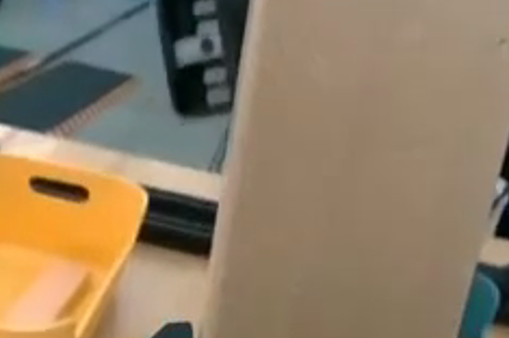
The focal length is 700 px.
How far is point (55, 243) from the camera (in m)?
0.53
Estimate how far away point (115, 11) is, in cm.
474.3
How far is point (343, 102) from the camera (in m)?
0.08
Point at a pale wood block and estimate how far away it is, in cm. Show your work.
Location: (388, 22)
Edge pixels: (223, 187), (485, 233)
Span in the image = √((485 - 223)² + (233 - 187)²) = 266 px
Real span ≈ 3.1 cm
Distance = focal length · real span / span in the image = 700 · 3.1 / 266 = 8.2 cm
